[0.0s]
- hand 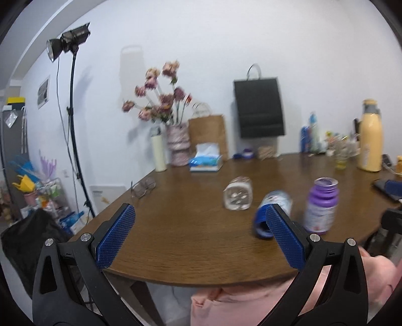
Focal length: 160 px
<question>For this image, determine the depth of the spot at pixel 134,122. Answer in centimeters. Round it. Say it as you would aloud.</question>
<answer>ninety-seven centimetres</answer>
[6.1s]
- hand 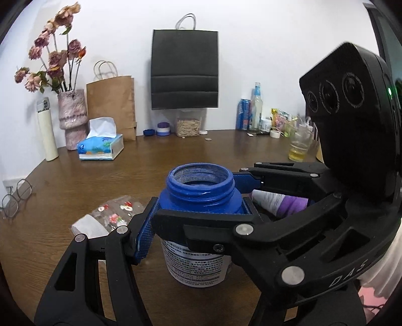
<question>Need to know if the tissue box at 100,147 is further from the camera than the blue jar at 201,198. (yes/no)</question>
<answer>yes</answer>
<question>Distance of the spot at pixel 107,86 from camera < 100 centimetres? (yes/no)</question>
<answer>yes</answer>
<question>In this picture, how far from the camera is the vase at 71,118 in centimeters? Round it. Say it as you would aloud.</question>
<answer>forty-two centimetres</answer>
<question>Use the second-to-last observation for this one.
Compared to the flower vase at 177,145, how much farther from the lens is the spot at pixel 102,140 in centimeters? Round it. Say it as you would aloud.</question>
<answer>eighteen centimetres</answer>
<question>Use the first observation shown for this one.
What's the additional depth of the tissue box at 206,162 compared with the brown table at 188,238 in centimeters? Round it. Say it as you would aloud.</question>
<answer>forty-three centimetres</answer>
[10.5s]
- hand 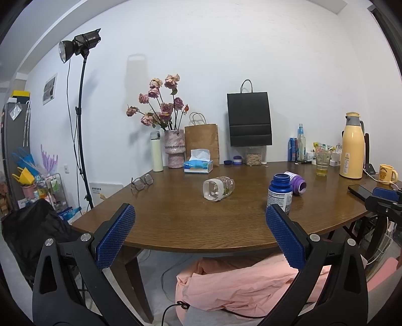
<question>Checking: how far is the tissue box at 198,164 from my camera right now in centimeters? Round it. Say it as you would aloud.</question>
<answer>eighty-one centimetres</answer>
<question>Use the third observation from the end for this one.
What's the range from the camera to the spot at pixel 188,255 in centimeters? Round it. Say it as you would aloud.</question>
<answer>twenty-three centimetres</answer>
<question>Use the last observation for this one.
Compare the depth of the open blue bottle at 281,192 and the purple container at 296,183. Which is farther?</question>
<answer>the purple container</answer>
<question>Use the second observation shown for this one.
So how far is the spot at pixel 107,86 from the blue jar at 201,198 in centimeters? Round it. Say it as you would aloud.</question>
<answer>sixty-two centimetres</answer>
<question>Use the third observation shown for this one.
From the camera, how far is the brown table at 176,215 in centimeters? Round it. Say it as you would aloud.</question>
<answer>thirty-eight centimetres</answer>
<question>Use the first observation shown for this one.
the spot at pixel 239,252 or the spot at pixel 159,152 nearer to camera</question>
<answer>the spot at pixel 239,252</answer>
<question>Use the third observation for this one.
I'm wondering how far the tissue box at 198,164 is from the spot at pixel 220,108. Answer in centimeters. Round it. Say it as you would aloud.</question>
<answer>forty-three centimetres</answer>
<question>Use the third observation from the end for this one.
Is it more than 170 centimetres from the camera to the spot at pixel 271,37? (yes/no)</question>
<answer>no</answer>
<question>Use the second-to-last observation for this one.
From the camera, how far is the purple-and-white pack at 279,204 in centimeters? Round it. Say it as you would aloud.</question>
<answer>twenty centimetres</answer>
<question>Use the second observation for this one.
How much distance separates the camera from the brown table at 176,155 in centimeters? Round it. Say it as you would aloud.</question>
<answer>forty-six centimetres</answer>
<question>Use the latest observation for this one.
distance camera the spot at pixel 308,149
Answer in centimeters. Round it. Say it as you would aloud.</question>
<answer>ninety-six centimetres</answer>
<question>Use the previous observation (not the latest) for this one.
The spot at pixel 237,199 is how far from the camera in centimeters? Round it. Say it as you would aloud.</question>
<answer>ten centimetres</answer>
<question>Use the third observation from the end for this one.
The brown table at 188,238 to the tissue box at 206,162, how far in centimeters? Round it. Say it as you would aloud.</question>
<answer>forty-five centimetres</answer>
